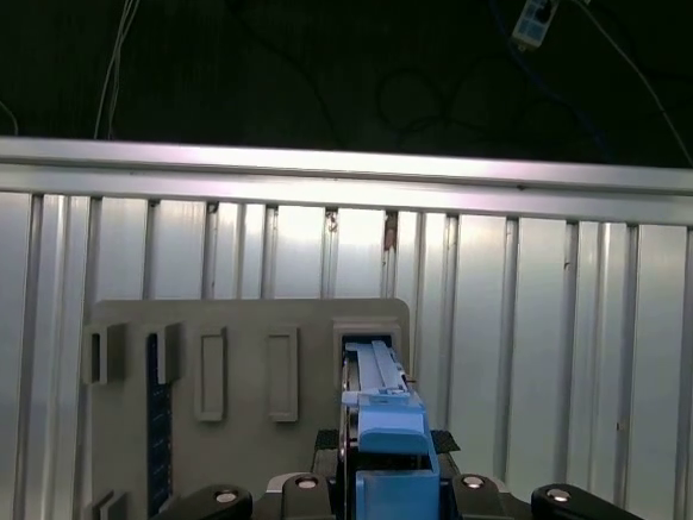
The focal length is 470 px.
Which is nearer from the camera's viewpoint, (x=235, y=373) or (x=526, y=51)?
(x=235, y=373)

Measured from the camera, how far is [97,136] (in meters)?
1.183

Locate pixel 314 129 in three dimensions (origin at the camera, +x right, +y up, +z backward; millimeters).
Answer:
(-77, 319, -1157)

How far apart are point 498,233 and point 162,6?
1207 mm

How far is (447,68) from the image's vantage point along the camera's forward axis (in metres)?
1.149

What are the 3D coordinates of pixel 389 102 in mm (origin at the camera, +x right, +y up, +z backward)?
(106, 381, -1152)

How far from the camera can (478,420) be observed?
12.09 inches

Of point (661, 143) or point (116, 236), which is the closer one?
point (116, 236)

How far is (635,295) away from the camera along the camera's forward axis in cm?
30.9

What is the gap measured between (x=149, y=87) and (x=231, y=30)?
24.9 cm

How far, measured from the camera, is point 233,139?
1.165 metres

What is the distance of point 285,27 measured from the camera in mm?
1169

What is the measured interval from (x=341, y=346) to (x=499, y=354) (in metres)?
0.112

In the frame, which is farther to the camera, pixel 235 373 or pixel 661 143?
pixel 661 143

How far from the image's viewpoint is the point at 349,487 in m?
0.125

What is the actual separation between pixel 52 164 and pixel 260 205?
0.473ft

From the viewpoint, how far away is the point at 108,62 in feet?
3.896

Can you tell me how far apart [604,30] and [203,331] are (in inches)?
49.87

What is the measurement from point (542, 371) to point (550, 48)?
108.7 cm

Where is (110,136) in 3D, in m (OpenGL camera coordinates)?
(-0.590, 0.309, -1.181)

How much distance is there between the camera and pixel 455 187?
31.5 cm
